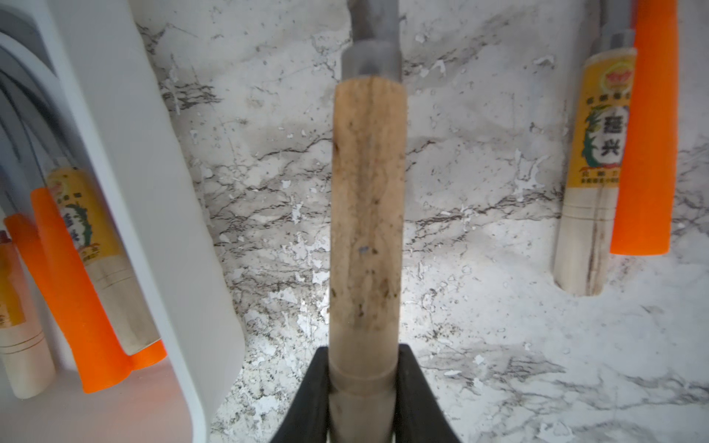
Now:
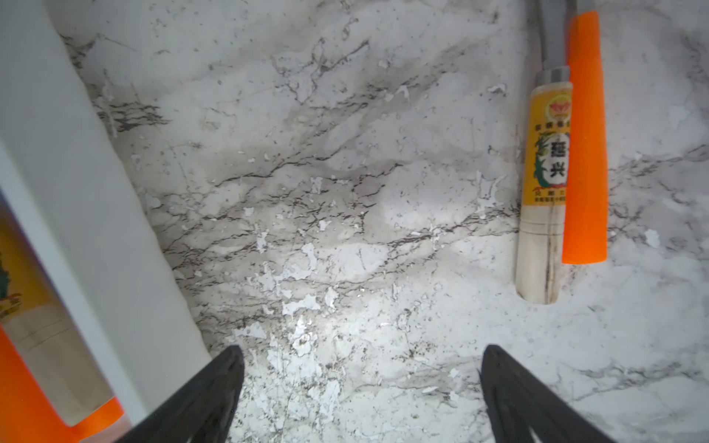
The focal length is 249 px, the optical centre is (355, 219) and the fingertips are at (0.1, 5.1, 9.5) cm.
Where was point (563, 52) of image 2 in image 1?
[628, 14]
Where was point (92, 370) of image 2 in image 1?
[147, 312]
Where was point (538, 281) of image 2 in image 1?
[580, 271]
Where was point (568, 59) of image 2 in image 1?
[633, 21]
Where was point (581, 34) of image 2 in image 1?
out of view
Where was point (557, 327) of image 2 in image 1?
[601, 325]
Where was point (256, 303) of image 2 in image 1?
[289, 269]
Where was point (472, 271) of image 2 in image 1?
[505, 256]
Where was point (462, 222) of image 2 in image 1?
[496, 204]
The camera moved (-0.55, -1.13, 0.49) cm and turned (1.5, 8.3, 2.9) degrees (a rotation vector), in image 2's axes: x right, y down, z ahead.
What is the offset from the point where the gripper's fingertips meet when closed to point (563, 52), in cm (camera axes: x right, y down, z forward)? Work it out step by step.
Match in image 1: (628, 14)
Lens distortion: small, but non-square pixels can throw off triangulation
Estimated depth ≈ 15.1 cm
Right of the camera ≈ 12.7 cm
Down from the camera ≈ -9.5 cm
From the fingertips = (right, down, depth) − fingertips = (12.7, -9.5, 15.1) − (0.1, 5.1, 9.5) = (12.6, -14.6, 5.6) cm
Between the fingers? no
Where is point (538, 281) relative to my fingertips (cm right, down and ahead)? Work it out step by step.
Match in image 1: (580, 271)
Lens distortion: small
Corrected for the turn = (580, 271) rotated by (-1.5, -8.3, -2.9) degrees = (525, 262)
Shift in y = 262 − 281 = -19 px
Pixels from centre = 262 − 219 = 43 px
Depth = (focal length × move down − pixels from centre × move ahead) ÷ shift = (249 × (-1.13) − 43 × 0.49) ÷ (-19) = (-281.37 − 21.07) ÷ (-19) = -302.44 ÷ (-19) = 15.9 cm
Right of the camera ≈ 11.7 cm
Down from the camera ≈ 3.7 cm
From the fingertips = (right, down, depth) − fingertips = (11.7, 3.7, 15.9) − (0.1, 5.1, 9.5) = (11.6, -1.4, 6.4) cm
Between the fingers? no
